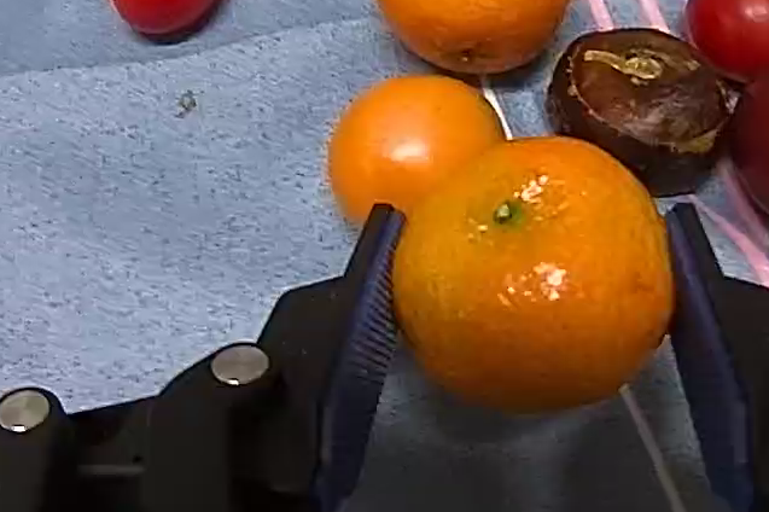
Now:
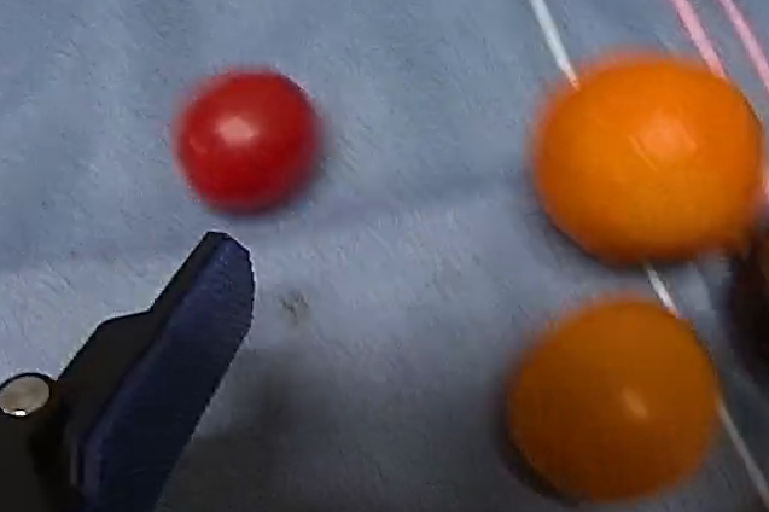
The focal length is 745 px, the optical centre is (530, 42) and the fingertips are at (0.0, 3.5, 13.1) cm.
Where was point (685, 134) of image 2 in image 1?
out of view
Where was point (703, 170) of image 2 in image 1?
out of view
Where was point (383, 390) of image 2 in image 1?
[243, 162]
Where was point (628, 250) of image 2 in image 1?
[444, 44]
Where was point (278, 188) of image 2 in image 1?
[186, 18]
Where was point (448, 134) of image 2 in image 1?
out of view
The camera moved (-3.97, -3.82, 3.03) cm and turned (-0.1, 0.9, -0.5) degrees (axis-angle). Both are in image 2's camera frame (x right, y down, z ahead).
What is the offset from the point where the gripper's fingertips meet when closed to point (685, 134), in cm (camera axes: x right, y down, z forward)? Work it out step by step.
Match in image 1: out of view, so can't triangulate
Depth by eye: about 12.5 cm
Right of the camera = (x - centre x) * depth / focal length = (685 - 530) * 12.5 / 745 = 2.6 cm
Down from the camera = (y - centre y) * depth / focal length = (134 - 42) * 12.5 / 745 = 1.5 cm
Offset = (right, down, depth) - fingertips = (2.6, 1.5, 12.5) - (0.0, 3.5, 13.1) = (2.6, -2.0, -0.6) cm
If I closed now, would that point be between the fingertips? no
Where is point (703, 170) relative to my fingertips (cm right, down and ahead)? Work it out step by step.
Match in image 1: out of view, so can't triangulate
Depth by eye: about 12.5 cm
Right of the camera = (x - centre x) * depth / focal length = (703 - 530) * 12.5 / 745 = 2.9 cm
Down from the camera = (y - centre y) * depth / focal length = (170 - 42) * 12.5 / 745 = 2.1 cm
Offset = (right, down, depth) - fingertips = (2.9, 2.1, 12.5) - (0.0, 3.5, 13.1) = (2.9, -1.4, -0.6) cm
If I closed now, would that point be between the fingertips? maybe
